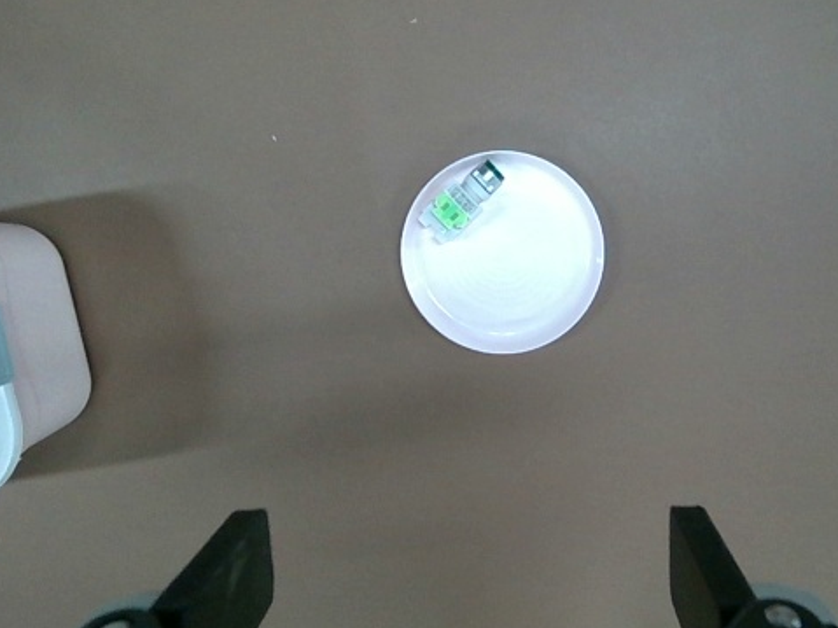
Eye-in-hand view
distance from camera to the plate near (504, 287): 0.632 meters
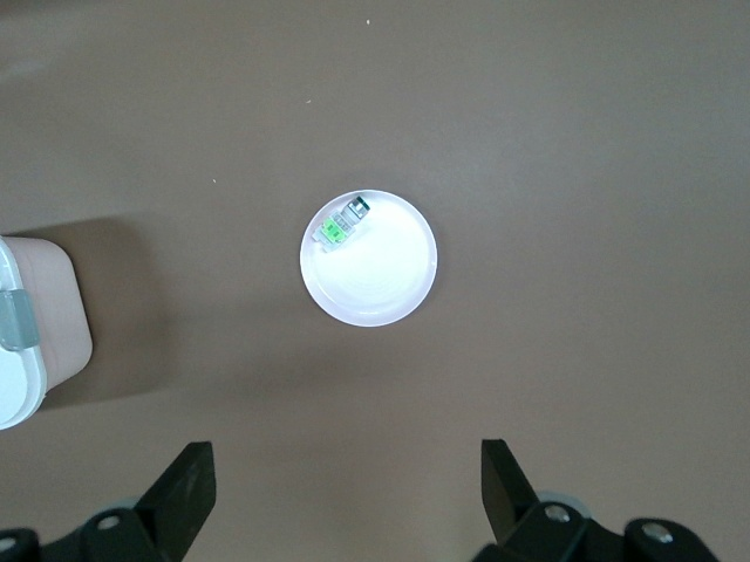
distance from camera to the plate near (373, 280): 0.629 meters
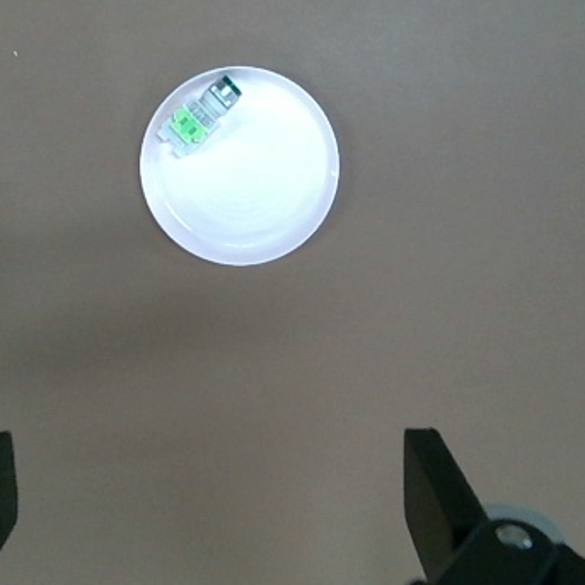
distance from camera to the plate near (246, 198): 0.630 meters
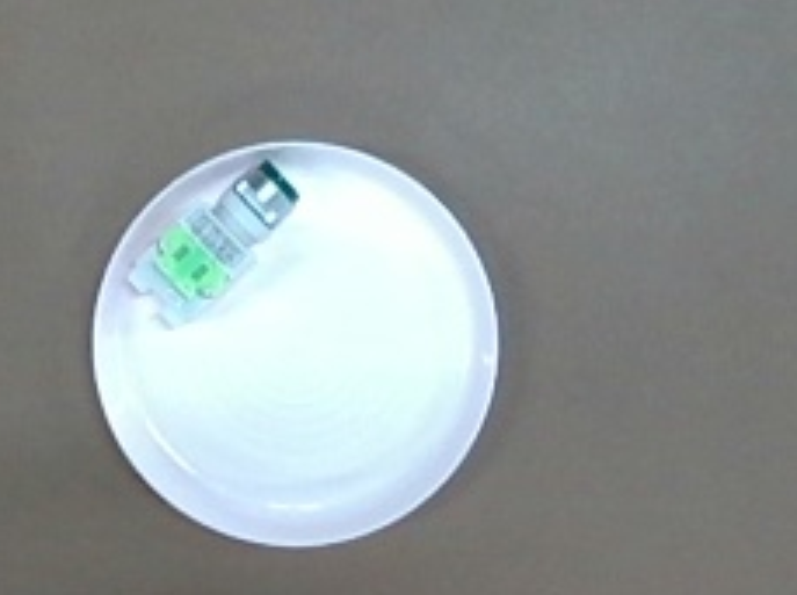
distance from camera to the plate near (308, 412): 0.631 meters
